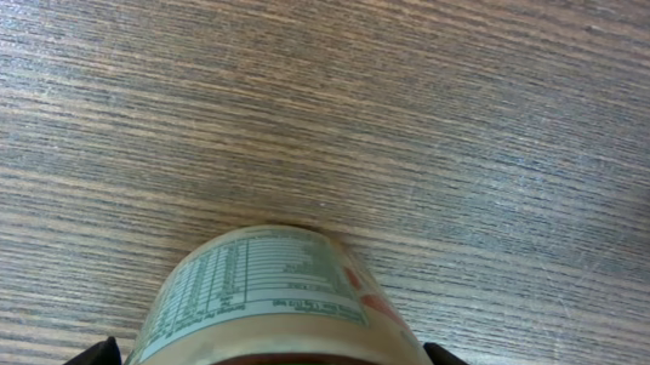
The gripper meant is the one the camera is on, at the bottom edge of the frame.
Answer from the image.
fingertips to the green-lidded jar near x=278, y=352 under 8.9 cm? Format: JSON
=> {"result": true}
